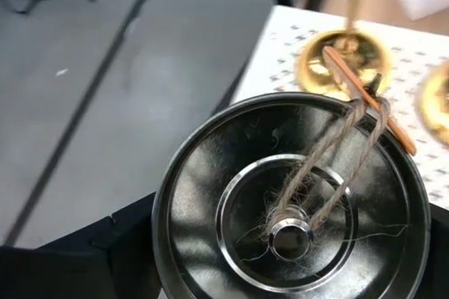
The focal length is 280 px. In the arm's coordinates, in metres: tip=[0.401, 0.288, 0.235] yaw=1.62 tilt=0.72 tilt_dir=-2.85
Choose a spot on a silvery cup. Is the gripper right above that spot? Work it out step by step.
Silvery cup: at (293, 196)
Spot straight below the gripper: (277, 195)
Error right in the picture ≈ 0.008 m
Error up in the picture ≈ -0.004 m
Picture right, in the arm's axes = (cos(yaw), sin(yaw)) = (cos(1.62), sin(1.62)) = (-0.049, 0.999)
Picture up, in the arm's axes = (-sin(yaw), cos(yaw)) = (-0.999, -0.049)
Move = error right × picture right + error up × picture up = 0.008 × (-0.049, 0.999) + (-0.004) × (-0.999, -0.049) = (0.004, 0.008) m
Target = tip + move = (0.401, 0.288) + (0.004, 0.008) = (0.405, 0.296) m
Distance to move = √(0.004² + 0.008²) = 0.009 m
Lined up (within 0.02 m)? 0.009 < 0.02, so yes
